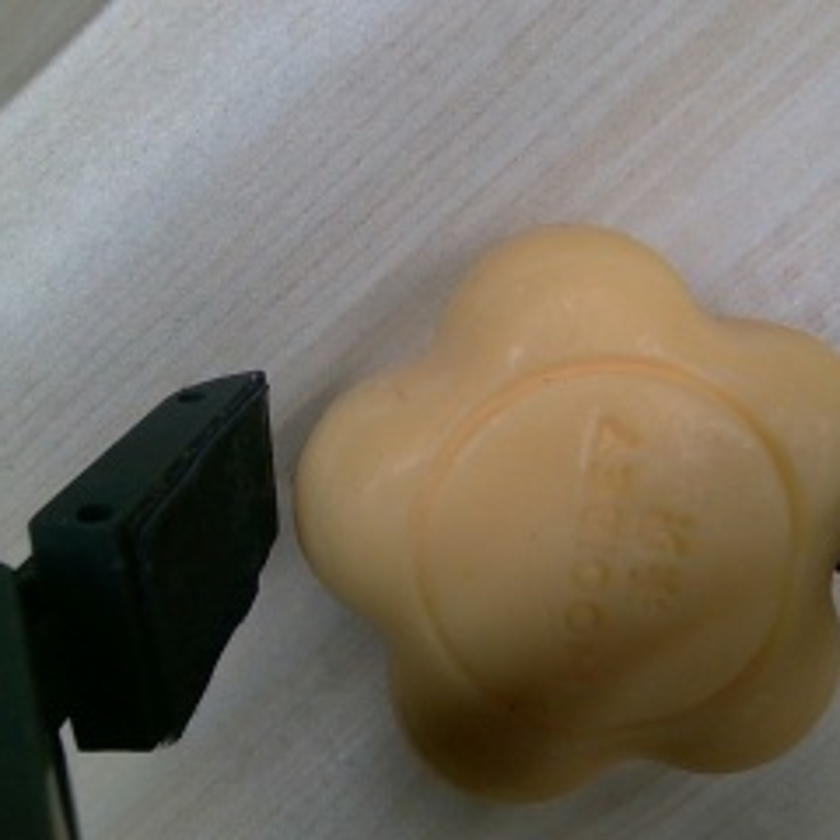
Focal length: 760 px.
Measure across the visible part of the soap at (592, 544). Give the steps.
Physical span: about 5.6 cm
Endpoints: (405, 727), (806, 336)
Span in pixels = sqrt((806 - 405)^2 + (727 - 336)^2) = 560 px
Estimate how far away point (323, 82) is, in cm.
10.4
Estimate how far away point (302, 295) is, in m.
0.11
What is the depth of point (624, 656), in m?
0.07
